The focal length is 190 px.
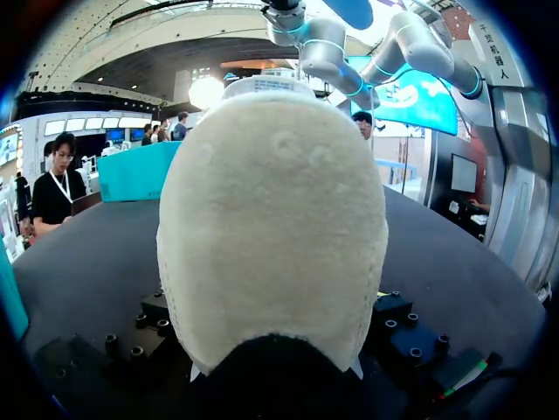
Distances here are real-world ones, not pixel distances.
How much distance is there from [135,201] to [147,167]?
101 millimetres

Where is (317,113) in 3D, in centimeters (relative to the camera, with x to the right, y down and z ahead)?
(1.1, -2.7, 4.4)

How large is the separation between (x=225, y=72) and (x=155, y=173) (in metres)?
6.327

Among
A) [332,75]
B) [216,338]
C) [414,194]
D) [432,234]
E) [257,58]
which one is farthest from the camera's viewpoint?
[257,58]

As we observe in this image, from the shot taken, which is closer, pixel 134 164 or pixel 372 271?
pixel 372 271

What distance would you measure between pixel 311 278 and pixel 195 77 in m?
7.067

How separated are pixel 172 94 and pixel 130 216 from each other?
23.222ft

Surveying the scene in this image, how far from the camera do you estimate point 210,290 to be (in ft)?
0.142

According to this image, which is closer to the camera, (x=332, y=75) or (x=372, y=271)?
(x=372, y=271)

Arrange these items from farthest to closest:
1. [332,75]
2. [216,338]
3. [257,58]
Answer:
[257,58] → [332,75] → [216,338]

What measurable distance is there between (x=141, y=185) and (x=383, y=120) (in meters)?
1.736

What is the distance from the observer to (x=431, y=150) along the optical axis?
1.218m

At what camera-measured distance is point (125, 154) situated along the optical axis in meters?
0.338

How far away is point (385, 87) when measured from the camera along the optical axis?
112.6 centimetres

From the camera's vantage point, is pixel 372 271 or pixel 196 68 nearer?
pixel 372 271

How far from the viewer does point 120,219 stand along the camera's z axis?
0.274 m

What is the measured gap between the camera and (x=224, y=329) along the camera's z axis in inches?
1.69

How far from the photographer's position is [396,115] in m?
1.174

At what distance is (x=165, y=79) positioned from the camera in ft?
14.248

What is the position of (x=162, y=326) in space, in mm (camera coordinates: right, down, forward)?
(-47, 45, 53)

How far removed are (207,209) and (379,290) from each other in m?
0.160

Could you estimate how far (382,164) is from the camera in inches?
77.38

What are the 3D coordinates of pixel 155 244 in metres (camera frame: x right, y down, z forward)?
(-0.161, 0.040, 0.202)
